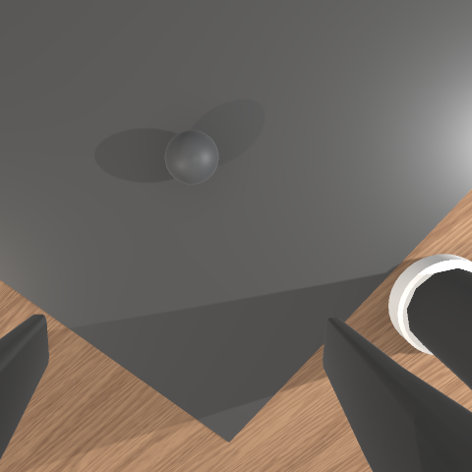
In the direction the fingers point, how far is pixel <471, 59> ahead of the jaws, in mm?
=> About 273 mm.
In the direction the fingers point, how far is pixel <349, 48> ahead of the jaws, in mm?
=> About 272 mm.
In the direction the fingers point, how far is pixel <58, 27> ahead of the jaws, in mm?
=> About 270 mm.
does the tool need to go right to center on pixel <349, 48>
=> Yes.
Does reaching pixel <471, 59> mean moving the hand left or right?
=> Right.
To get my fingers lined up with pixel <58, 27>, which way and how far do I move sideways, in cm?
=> Left by 10.2 cm.
